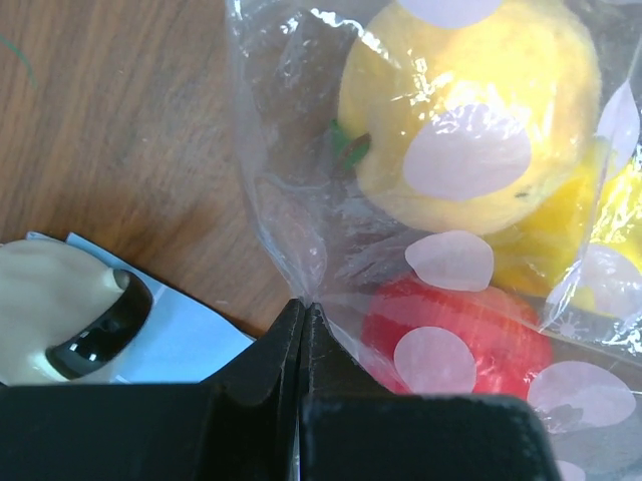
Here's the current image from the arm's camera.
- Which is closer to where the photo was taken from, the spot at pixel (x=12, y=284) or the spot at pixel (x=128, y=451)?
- The spot at pixel (x=128, y=451)
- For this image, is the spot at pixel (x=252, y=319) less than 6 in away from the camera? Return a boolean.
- False
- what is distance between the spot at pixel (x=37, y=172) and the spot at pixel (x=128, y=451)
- About 7.9 in
